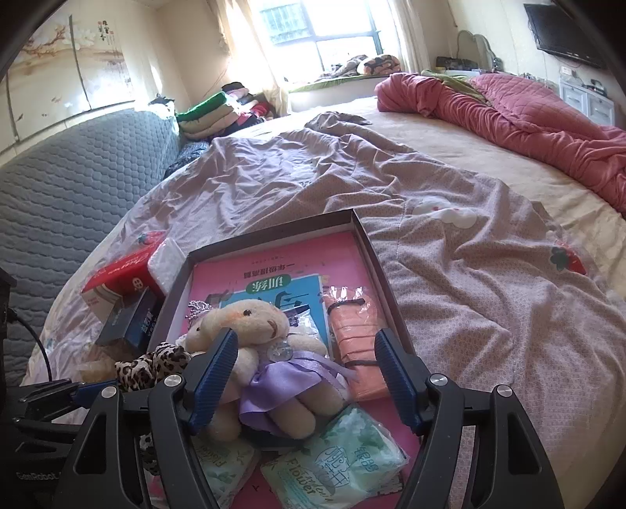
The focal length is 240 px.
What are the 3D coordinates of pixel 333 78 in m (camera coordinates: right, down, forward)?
(0.317, -2.381, 2.329)

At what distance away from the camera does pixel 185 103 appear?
2008 mm

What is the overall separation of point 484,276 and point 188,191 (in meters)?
0.70

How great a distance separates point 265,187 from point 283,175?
0.173ft

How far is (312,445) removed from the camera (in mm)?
110

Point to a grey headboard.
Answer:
[71,176]

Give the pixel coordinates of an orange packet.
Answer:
[356, 337]

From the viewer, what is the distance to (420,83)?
2.100ft

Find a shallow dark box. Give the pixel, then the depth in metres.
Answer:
(274, 229), 0.292 metres

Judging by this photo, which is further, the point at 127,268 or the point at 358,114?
the point at 358,114

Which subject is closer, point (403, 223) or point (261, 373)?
point (261, 373)

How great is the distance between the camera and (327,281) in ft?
0.80

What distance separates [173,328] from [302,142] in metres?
0.66

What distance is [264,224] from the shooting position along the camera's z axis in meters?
0.34

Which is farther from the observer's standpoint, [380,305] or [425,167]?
[425,167]

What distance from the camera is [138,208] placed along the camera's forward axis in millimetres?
621

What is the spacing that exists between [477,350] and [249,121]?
201.7 cm

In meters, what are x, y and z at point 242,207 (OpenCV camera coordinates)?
(-0.132, -0.121, 0.460)

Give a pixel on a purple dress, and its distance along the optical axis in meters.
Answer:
(274, 352), 0.138 meters

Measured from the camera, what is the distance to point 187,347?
163 mm

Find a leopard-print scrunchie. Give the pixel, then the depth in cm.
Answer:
(149,364), 12.9 cm

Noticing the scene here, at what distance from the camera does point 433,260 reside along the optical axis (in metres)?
0.21
